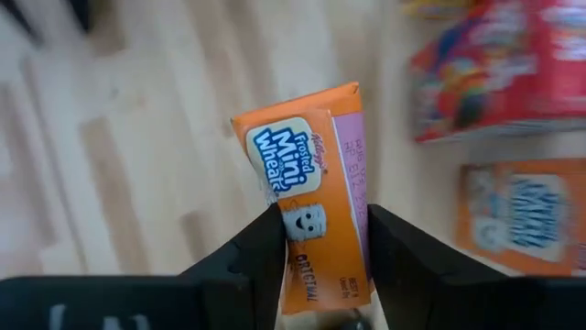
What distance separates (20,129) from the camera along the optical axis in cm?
36.3

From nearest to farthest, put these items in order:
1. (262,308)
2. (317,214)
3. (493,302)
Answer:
1. (493,302)
2. (262,308)
3. (317,214)

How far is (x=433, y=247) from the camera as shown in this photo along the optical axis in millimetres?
71

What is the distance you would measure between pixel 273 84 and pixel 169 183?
7.30 inches

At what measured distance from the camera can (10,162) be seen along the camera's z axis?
0.36 m

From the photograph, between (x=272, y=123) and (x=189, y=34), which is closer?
(x=272, y=123)

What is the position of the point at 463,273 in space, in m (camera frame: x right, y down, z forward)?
(0.034, 0.022, 0.060)

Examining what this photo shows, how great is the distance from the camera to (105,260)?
0.37 m

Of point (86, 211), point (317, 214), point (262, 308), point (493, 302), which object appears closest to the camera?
point (493, 302)

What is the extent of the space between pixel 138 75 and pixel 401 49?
349 millimetres

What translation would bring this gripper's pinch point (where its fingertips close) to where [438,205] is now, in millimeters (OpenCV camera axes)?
(183, 35, 289)

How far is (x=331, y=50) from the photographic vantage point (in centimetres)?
39.6

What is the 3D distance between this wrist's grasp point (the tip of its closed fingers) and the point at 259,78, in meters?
0.32

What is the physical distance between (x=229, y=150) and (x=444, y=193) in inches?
11.57

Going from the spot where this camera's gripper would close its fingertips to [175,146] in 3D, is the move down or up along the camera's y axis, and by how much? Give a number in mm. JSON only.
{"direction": "up", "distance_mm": 44}

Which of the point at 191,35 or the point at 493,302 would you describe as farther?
the point at 191,35

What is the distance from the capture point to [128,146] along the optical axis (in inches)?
14.77

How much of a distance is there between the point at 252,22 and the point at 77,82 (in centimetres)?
23.6

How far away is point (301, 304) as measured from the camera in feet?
0.32

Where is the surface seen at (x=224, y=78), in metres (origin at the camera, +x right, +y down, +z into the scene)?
(-0.092, -0.115, 0.386)

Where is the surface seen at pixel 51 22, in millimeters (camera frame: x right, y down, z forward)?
(-308, -182, 370)

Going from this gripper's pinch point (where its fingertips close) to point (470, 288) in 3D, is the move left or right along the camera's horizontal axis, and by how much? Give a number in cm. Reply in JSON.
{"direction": "right", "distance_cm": 2.0}

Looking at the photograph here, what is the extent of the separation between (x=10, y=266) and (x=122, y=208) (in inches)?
5.80

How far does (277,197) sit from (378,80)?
1.164ft

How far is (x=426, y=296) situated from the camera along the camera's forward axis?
63mm

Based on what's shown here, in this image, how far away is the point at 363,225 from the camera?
8.9 cm

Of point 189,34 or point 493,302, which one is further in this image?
point 189,34
